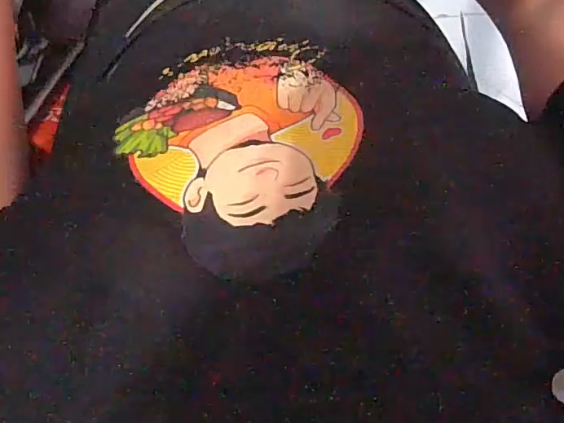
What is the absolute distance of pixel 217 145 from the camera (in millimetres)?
229

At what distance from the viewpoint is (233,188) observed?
21.7cm

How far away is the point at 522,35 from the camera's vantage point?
0.940 ft

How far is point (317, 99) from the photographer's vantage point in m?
0.249
